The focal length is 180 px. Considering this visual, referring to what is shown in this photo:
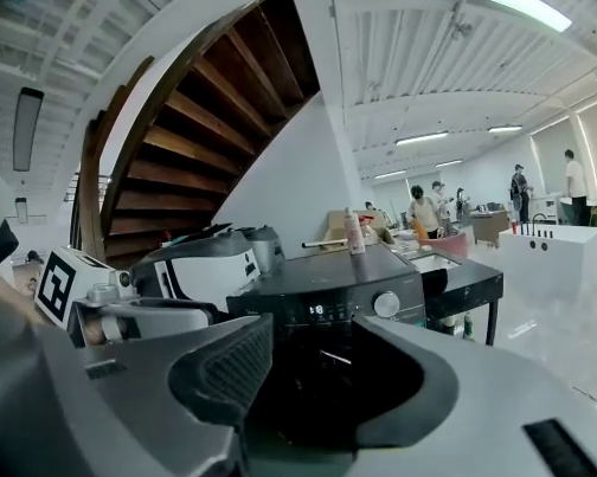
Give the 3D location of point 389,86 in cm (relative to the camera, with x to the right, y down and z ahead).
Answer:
(119.7, -202.5, 177.3)

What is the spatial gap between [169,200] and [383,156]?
14.721 feet

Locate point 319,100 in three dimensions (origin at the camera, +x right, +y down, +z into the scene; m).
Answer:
(0.226, -1.602, 1.739)

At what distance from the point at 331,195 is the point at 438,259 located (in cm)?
119.6

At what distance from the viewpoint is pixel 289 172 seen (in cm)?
189.8

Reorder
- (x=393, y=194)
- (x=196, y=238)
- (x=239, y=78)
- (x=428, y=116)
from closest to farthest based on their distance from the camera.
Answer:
(x=196, y=238), (x=239, y=78), (x=428, y=116), (x=393, y=194)

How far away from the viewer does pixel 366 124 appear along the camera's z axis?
2.750 meters

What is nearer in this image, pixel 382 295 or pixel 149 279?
pixel 382 295

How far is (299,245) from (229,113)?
1479 millimetres

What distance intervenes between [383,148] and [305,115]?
2958 millimetres

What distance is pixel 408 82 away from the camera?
1648mm

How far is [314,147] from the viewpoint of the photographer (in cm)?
182.7

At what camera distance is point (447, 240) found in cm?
166.4

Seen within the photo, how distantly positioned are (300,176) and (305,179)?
5.9 cm

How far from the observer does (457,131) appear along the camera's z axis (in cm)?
293.7

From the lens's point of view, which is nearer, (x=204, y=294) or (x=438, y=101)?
(x=204, y=294)

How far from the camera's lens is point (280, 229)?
1.995 metres

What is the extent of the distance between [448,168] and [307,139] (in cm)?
478.9

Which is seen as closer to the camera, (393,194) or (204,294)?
(204,294)

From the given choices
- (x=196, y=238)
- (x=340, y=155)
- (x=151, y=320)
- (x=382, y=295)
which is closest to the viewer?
(x=151, y=320)

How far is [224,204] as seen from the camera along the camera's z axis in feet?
6.819

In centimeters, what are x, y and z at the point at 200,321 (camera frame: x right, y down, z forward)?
(-8.9, 7.6, 14.6)

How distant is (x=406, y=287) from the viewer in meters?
0.403
